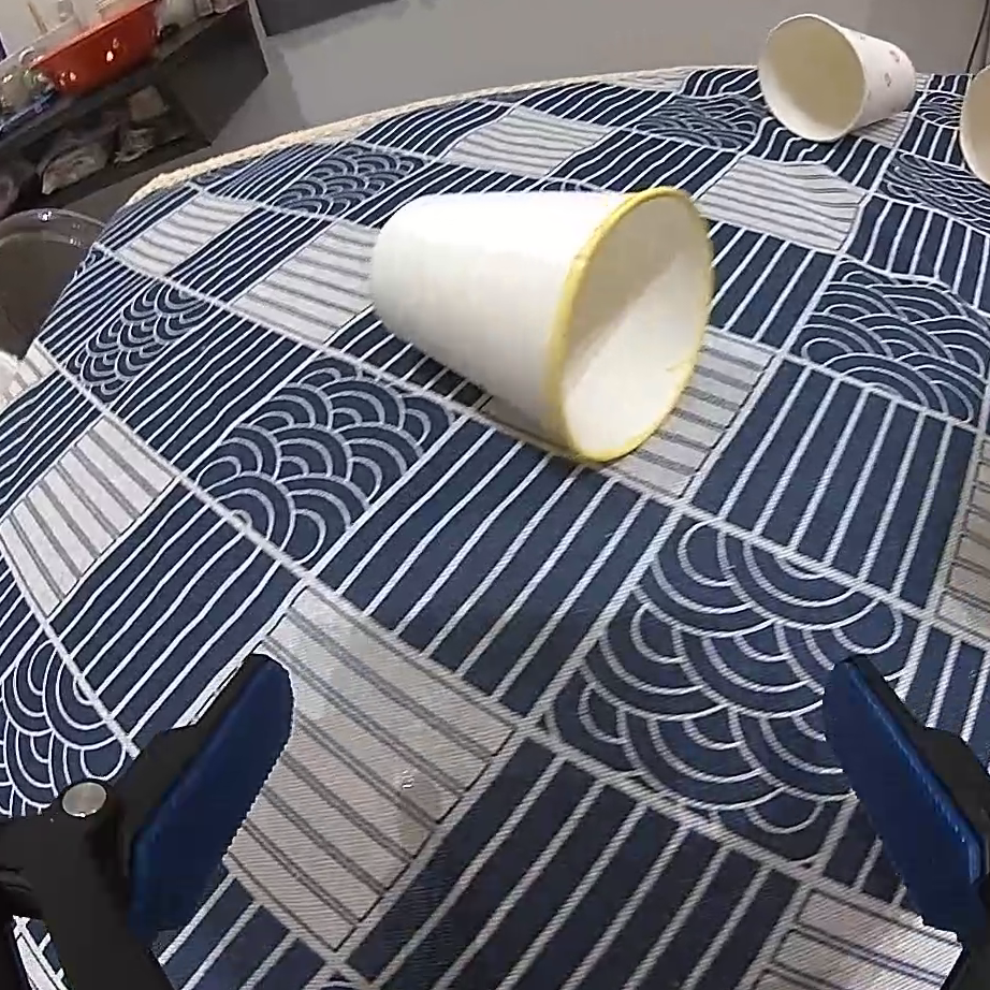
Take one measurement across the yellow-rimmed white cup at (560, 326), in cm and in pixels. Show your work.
True size ≈ 9.9 cm
Opposite edges: (392, 331), (706, 322)
Size in the image = sqrt((706 - 392)^2 + (331 - 322)^2) = 314 px
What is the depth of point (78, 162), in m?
0.63
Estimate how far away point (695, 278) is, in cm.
19.3
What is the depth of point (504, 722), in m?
0.15
